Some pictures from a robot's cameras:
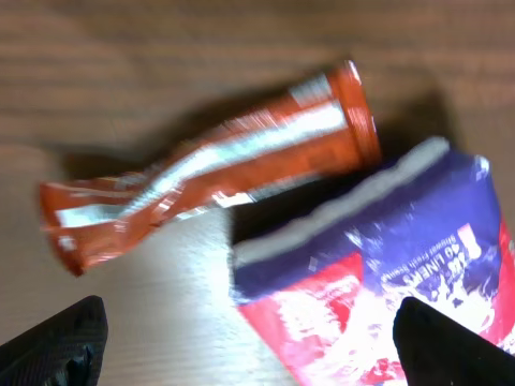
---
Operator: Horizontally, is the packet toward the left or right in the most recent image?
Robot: right
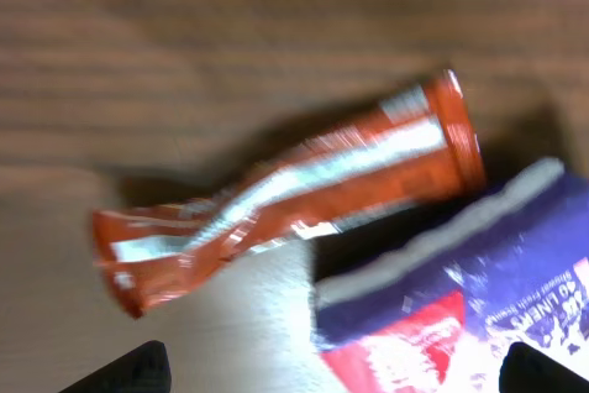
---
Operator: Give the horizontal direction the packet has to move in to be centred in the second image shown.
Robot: left
